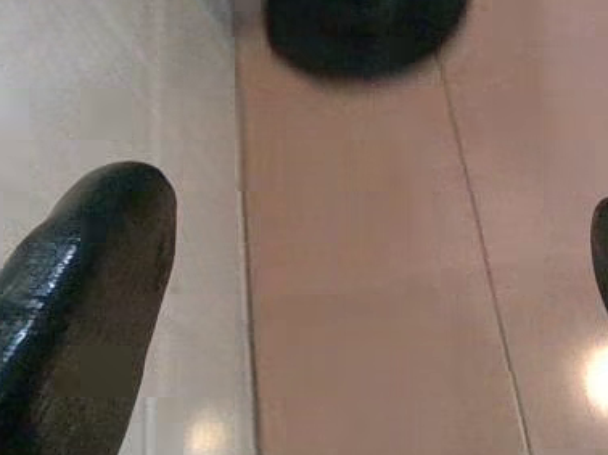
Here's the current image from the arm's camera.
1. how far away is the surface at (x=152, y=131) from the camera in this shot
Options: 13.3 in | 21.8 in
21.8 in
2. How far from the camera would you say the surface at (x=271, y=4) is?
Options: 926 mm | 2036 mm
926 mm
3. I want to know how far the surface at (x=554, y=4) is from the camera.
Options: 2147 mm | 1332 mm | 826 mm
826 mm
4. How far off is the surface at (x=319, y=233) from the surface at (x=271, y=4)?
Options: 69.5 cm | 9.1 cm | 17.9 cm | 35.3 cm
35.3 cm
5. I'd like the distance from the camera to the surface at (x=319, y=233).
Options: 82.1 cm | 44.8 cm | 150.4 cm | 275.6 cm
82.1 cm
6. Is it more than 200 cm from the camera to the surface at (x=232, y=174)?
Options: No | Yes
No
